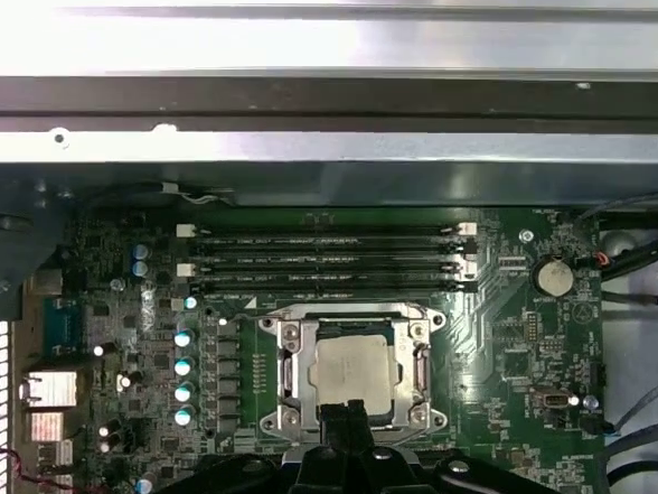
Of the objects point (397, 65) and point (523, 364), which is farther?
point (397, 65)

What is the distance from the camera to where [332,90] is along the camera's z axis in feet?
0.318

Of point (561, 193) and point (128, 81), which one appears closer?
point (128, 81)

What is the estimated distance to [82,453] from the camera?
9.05 inches

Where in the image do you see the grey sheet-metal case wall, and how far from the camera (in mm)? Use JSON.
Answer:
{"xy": [320, 145], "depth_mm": 98}

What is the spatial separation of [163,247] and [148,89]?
0.158m

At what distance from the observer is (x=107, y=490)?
0.756 feet

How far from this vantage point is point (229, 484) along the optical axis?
9.8cm

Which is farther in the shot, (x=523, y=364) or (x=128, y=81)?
(x=523, y=364)

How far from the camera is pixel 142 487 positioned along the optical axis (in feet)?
0.745

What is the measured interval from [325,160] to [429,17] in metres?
0.229

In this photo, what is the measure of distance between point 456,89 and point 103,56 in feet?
0.816

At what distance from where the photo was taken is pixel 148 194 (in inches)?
8.12

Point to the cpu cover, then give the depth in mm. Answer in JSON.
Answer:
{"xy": [348, 327], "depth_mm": 241}

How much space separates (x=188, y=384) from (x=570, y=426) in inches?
8.44

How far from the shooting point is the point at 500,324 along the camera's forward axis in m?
0.251

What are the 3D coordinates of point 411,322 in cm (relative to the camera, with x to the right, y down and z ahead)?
(4.5, 4.1, 24.2)

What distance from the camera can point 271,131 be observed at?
97 mm

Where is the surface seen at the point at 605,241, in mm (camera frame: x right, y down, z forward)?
(169, -3, 273)
